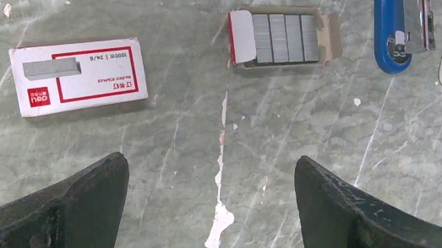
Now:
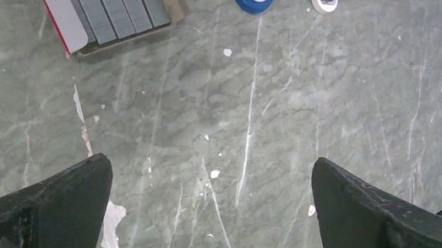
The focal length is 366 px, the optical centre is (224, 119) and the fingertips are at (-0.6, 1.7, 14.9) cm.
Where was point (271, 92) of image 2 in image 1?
[386, 150]
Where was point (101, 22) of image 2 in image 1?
[265, 44]
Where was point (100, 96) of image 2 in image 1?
[244, 108]
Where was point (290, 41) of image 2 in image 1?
[413, 108]
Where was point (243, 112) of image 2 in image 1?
[357, 161]
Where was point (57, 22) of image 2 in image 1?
[234, 34]
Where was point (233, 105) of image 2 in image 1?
[349, 152]
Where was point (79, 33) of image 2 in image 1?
[249, 48]
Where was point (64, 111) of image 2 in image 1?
[212, 112]
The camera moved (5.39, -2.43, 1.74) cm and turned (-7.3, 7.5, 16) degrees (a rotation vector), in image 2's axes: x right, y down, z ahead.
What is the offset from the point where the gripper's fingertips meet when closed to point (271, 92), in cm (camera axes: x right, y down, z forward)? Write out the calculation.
Match in image 1: (386, 150)
Lens distortion: small
Corrected for the turn = (386, 150) rotated by (7.3, -7.5, -16) degrees = (328, 66)
Parallax in x = 328 − 271 = 57 px
Pixels from centre = 328 − 224 = 104 px
Depth = (focal length × move right − pixels from centre × move ahead) / parallax = (366 × 5.39 − 104 × 1.74) / 57 = (1972.74 − 180.96) / 57 = 1791.78 / 57 = 31.4 cm
Right of the camera = (x − centre x) × depth / focal length = (271 − 224) × 31.4 / 366 = 4.0 cm
Down from the camera = (y − centre y) × depth / focal length = (92 − 119) × 31.4 / 366 = -2.3 cm
Offset = (right, down, depth) − fingertips = (4.0, -2.3, 31.4) − (-0.6, 1.7, 14.9) = (4.6, -4.0, 16.5) cm
Between the fingers? no
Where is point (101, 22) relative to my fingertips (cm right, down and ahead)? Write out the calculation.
Match in image 1: (265, 44)
Lens distortion: small
Corrected for the turn = (265, 44) rotated by (7.3, -7.5, -16) degrees = (188, -7)
Parallax in x = 188 − 101 = 87 px
Pixels from centre = 188 − 224 = -36 px
Depth = (focal length × move right − pixels from centre × move ahead) / parallax = (366 × 5.39 − (-36) × 1.74) / 87 = (1972.74 − (-62.64)) / 87 = 2035.38 / 87 = 23.4 cm
Right of the camera = (x − centre x) × depth / focal length = (101 − 224) × 23.4 / 366 = -7.9 cm
Down from the camera = (y − centre y) × depth / focal length = (22 − 119) × 23.4 / 366 = -6.2 cm
Offset = (right, down, depth) − fingertips = (-7.9, -6.2, 23.4) − (-0.6, 1.7, 14.9) = (-7.3, -7.9, 8.5) cm
Between the fingers? no
